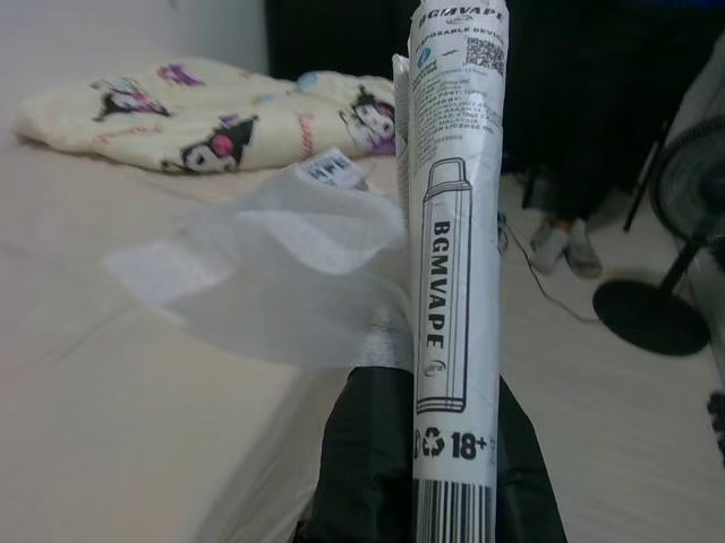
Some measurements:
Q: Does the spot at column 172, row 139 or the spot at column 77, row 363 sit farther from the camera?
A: spot at column 172, row 139
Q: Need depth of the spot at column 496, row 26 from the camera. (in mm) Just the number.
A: 99
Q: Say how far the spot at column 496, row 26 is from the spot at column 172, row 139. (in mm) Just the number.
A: 1029
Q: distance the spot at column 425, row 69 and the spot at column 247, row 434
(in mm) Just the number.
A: 545
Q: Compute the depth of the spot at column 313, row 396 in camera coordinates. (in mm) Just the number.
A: 690
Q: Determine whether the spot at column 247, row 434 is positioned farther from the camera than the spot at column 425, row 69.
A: yes
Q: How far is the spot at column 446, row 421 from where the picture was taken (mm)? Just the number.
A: 65
